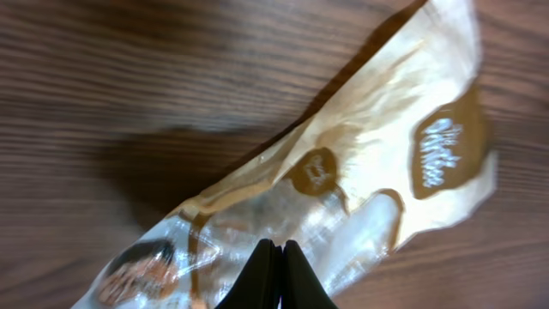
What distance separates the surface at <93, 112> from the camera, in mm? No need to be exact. Around 119 mm.
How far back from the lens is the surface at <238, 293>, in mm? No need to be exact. Around 60 mm.
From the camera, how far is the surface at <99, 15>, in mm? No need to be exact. Around 103 mm.
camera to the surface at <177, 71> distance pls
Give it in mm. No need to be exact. Around 118 mm.
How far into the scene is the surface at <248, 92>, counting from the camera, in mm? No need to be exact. Around 129 mm.
